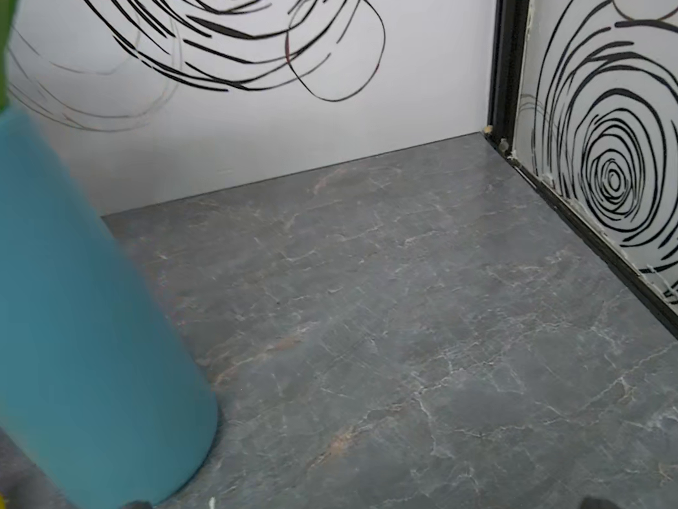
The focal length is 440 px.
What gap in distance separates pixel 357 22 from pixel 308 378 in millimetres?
403

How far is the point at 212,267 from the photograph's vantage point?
45.3 centimetres

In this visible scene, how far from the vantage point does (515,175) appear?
48.9cm

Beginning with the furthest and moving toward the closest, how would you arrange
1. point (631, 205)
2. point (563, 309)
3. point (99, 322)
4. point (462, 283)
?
point (631, 205) → point (462, 283) → point (563, 309) → point (99, 322)

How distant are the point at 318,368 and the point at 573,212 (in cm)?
35.7

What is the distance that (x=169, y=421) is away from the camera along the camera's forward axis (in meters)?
0.252

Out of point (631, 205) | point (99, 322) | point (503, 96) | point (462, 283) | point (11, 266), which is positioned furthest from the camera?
point (503, 96)

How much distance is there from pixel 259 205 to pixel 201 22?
199 millimetres

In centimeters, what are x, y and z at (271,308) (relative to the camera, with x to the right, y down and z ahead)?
(-5.9, 4.6, 39.1)

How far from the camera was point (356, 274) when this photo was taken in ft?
1.342

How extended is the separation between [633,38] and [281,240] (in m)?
0.370

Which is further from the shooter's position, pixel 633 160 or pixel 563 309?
pixel 633 160

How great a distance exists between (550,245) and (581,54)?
0.650ft

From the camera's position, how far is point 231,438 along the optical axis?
299 mm

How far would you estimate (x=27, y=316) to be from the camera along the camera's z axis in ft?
0.613

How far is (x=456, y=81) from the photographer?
1.910ft

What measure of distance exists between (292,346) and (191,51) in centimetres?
36.1

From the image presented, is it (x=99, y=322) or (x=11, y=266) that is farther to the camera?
(x=99, y=322)

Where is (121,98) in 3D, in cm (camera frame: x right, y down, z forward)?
(-25.7, -17.2, 54.4)

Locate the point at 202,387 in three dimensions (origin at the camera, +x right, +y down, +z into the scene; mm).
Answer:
(-88, 81, 286)

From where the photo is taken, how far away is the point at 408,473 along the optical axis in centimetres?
26.1

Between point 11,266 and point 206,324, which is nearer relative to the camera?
point 11,266

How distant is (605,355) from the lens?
297mm
